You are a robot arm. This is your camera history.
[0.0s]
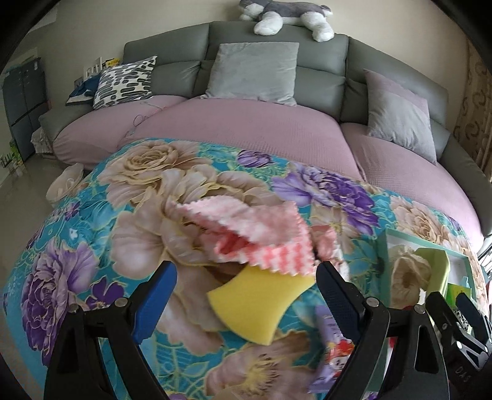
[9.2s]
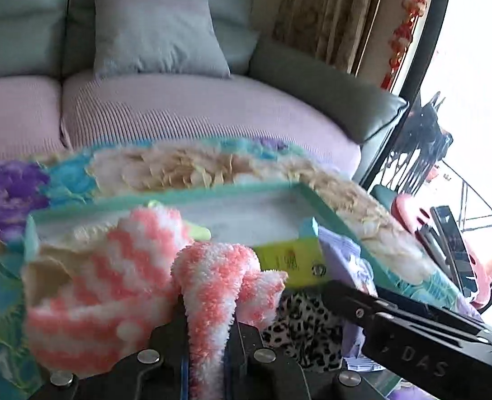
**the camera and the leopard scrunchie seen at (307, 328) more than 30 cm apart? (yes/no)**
No

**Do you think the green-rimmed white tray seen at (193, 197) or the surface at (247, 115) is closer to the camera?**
The green-rimmed white tray seen at (193, 197)

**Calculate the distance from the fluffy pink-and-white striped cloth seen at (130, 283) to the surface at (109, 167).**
22.1 cm

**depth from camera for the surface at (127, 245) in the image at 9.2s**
12.5 cm

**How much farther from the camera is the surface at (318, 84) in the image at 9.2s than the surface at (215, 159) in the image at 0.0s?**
54.3 cm

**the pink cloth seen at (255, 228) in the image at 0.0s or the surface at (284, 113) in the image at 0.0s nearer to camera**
The pink cloth seen at (255, 228) in the image at 0.0s

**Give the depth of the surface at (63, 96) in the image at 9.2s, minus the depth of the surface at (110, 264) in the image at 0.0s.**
35.7 cm

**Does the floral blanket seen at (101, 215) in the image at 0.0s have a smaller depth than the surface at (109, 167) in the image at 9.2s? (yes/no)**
Yes

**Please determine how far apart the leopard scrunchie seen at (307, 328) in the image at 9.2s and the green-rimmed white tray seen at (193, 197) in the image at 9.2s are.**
15.1 cm

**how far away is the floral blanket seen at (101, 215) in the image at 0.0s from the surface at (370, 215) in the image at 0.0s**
44.9 cm

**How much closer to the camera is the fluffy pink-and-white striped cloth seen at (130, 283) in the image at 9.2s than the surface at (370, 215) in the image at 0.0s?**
16.6 cm

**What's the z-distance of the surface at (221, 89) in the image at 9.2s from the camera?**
67.2 cm

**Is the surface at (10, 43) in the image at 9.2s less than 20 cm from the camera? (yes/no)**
No

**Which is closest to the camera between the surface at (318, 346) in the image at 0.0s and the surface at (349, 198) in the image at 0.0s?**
The surface at (318, 346) in the image at 0.0s

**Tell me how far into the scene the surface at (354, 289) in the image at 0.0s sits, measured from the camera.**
7.8 cm

